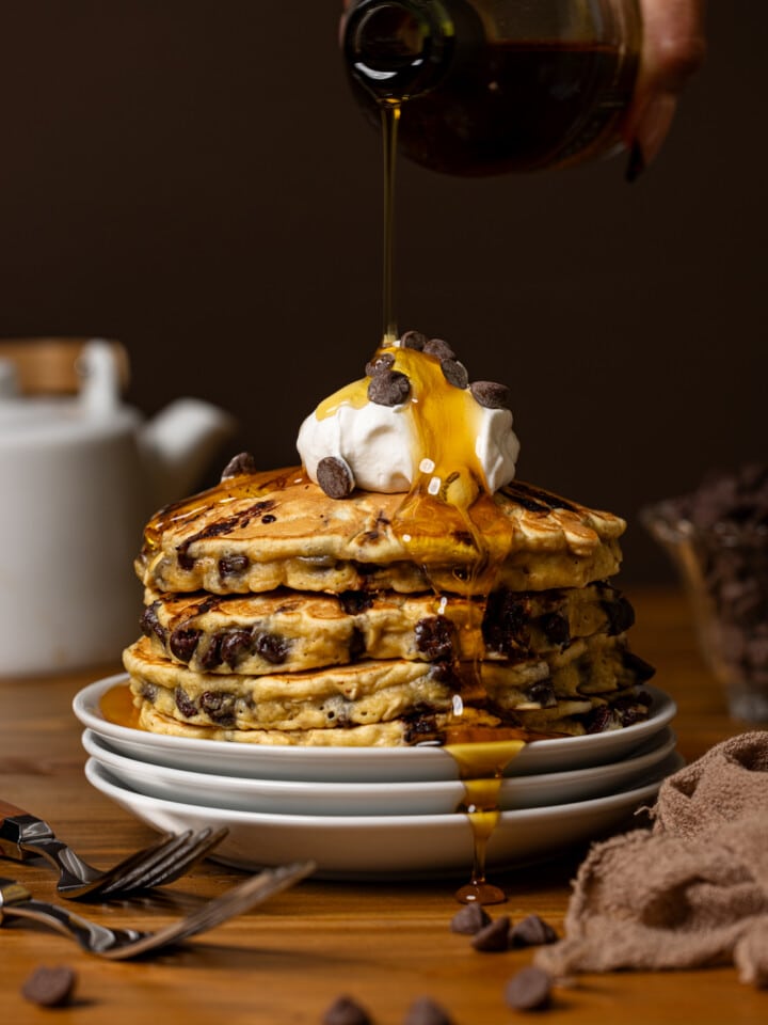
Measured from the camera, the white plate seen at (x=354, y=755) is 679 millimeters away.
The photo places the stack of pancakes at a depth of 700 millimeters.
The camera is separated from the top pancake seen at (x=371, y=540) by 701 millimeters.
The direct distance between the white plate seen at (x=354, y=755) and the top pancake seen at (x=371, y=540) works out to 68 millimeters.
The scene depth at the spot at (x=368, y=530) is 707 millimeters.
distance from the pancake seen at (x=388, y=690) to the spot at (x=368, y=530) is roughly 50 millimeters
